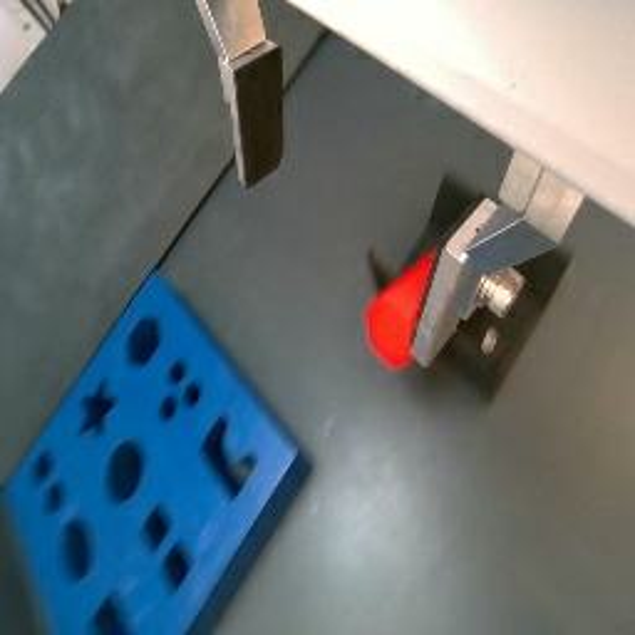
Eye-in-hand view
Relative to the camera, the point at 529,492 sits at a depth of 0.299m.
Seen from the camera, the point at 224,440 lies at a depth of 0.365m.
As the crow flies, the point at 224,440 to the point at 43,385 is 0.256m.
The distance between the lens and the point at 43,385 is 0.457m.
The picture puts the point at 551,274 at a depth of 0.315m.
